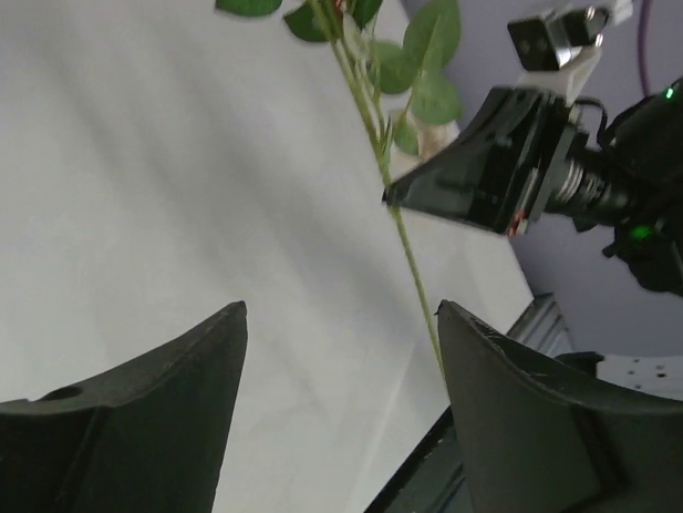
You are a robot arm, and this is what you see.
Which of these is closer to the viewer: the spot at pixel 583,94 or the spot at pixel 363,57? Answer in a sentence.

Between the spot at pixel 583,94 and the spot at pixel 363,57, the one that comes first in depth is the spot at pixel 363,57.

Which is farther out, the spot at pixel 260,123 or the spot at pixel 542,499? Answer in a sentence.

Given the spot at pixel 260,123 and the spot at pixel 542,499, the farther one from the lens is the spot at pixel 260,123.

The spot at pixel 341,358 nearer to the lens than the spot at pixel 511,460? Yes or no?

No.

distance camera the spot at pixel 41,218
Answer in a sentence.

The spot at pixel 41,218 sits 30.8 cm from the camera.

